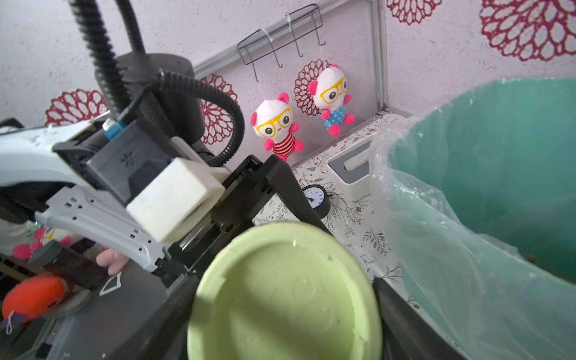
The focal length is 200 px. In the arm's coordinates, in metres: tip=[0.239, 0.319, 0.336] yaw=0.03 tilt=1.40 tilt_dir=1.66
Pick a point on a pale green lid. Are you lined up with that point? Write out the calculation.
Pale green lid: at (285, 301)
Going straight down, the gripper lands at: (287, 291)
Gap right in the picture: about 0.004 m
Gap up in the picture: about -0.009 m
Picture right, in the arm's axes = (cos(yaw), sin(yaw)) = (cos(0.03), sin(0.03)) = (1.000, 0.030)
Picture up, in the arm's axes = (-sin(yaw), cos(yaw)) = (-0.030, 1.000)
Move = gap right * picture right + gap up * picture up = 0.004 * (1.000, 0.030) + (-0.009) * (-0.030, 1.000) = (0.004, -0.009) m
Target = tip + move = (0.239, 0.319) + (0.004, -0.009) = (0.243, 0.310) m
Length of the move = sqrt(0.004^2 + (-0.009)^2) = 0.010 m
Lined up (within 0.02 m)? 0.010 < 0.02, so yes
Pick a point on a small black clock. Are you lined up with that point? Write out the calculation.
Small black clock: at (316, 195)
Going straight down, the gripper lands at: (287, 291)
Gap right in the picture: about -0.014 m, after correcting for the viewing angle (in raw pixels, the point is right of the landing spot)
Gap up in the picture: about 0.351 m
Picture right, in the arm's axes = (cos(yaw), sin(yaw)) = (cos(0.03), sin(0.03)) = (1.000, 0.030)
Picture up, in the arm's axes = (-sin(yaw), cos(yaw)) = (-0.030, 1.000)
Move = gap right * picture right + gap up * picture up = -0.014 * (1.000, 0.030) + 0.351 * (-0.030, 1.000) = (-0.025, 0.351) m
Target = tip + move = (0.239, 0.319) + (-0.025, 0.351) = (0.214, 0.670) m
Length of the move = sqrt((-0.025)^2 + 0.351^2) = 0.352 m
Lined up (within 0.02 m)? 0.352 >= 0.02, so no
